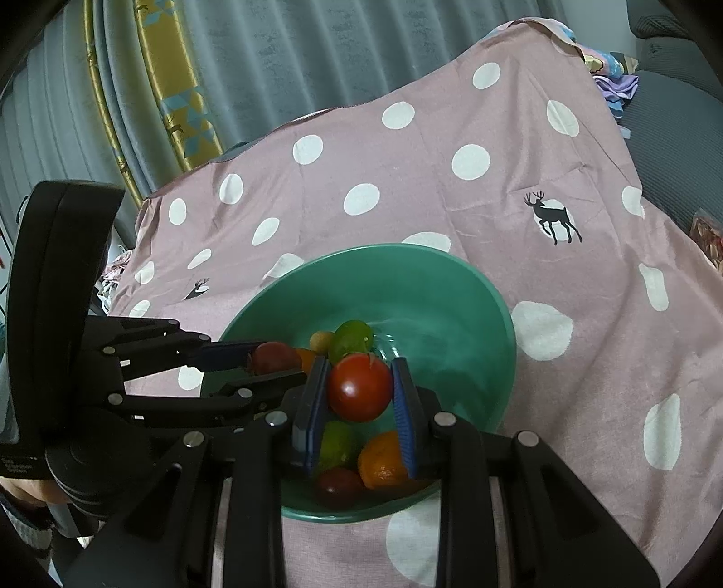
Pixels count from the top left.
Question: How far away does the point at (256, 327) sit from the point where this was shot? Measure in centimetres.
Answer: Maybe 22.5 cm.

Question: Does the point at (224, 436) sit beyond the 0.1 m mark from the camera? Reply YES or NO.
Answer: NO

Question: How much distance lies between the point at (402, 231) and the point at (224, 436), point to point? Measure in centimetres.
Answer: That's roughly 35.9 cm.

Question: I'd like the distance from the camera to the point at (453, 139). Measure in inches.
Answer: Looks like 16.1 in.

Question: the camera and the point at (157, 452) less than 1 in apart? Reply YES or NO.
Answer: NO

